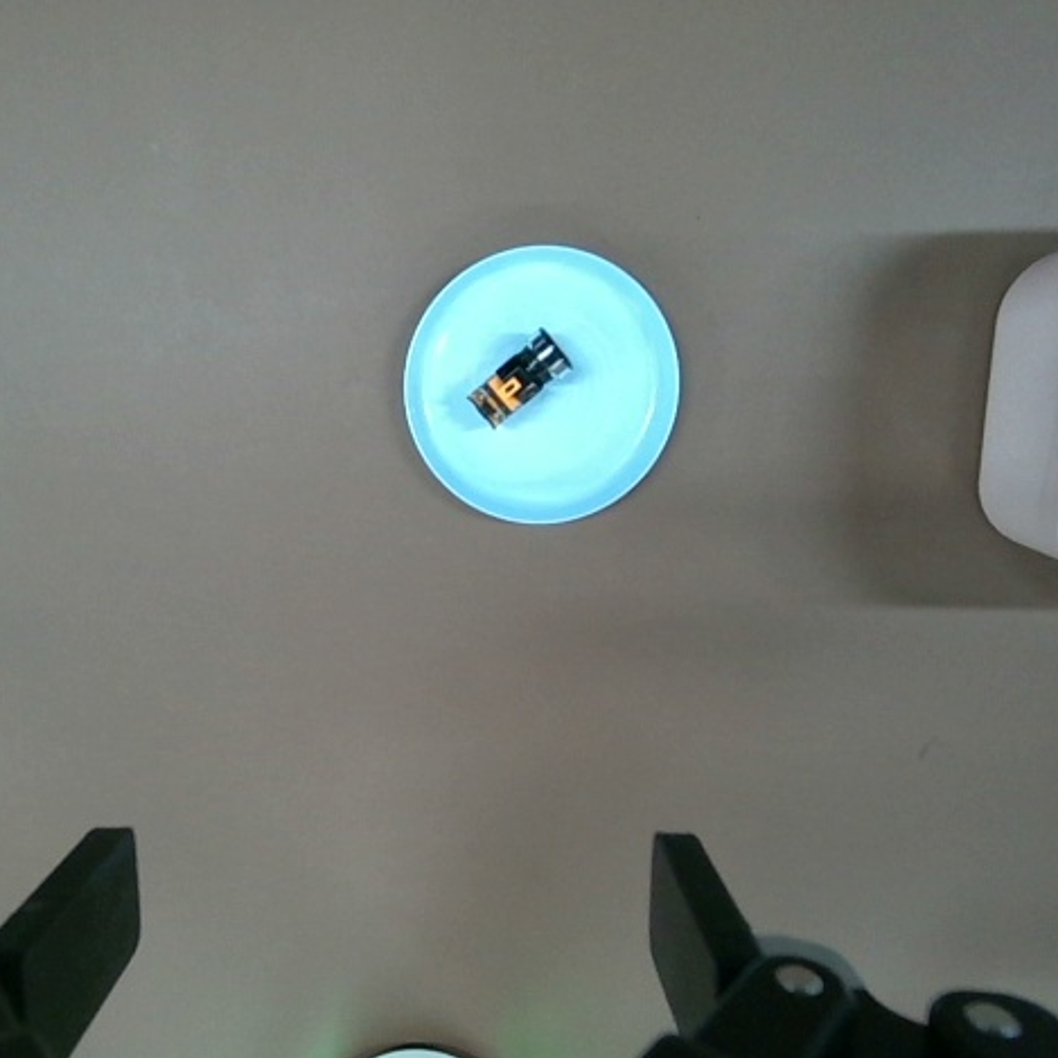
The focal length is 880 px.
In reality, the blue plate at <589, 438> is one hundred eighty-seven millimetres wide.
